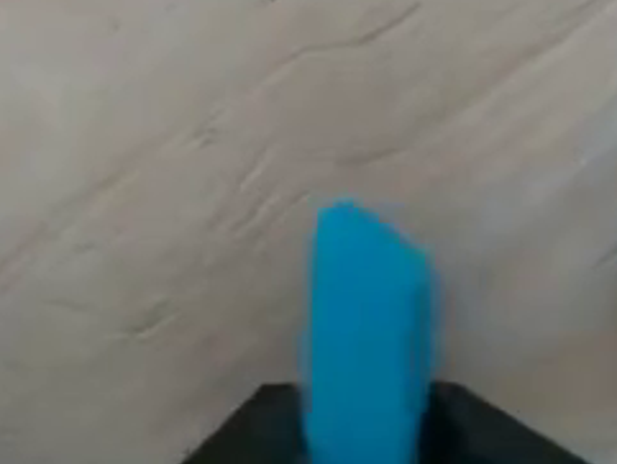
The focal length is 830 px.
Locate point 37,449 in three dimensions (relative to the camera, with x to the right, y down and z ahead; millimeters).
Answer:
(-35, 28, 104)

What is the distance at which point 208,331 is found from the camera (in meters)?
0.10

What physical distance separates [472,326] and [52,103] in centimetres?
5.7

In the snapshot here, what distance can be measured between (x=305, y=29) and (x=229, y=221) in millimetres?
24

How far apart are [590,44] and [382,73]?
2.4cm

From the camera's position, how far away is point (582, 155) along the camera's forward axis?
9.8cm

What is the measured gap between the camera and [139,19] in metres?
0.10

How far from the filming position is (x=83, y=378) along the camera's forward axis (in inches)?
4.03

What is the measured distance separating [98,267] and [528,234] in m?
0.05

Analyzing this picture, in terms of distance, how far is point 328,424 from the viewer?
90mm

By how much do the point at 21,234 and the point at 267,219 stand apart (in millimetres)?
30

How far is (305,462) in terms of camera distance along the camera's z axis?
9.1 centimetres

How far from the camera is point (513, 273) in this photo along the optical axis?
0.328ft

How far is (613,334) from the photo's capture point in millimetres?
100

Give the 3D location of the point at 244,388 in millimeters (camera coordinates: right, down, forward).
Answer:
(-8, 19, 102)

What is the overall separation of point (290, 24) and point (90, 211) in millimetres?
33

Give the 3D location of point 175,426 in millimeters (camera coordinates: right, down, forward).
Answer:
(-17, 25, 103)

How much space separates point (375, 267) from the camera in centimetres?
9.0
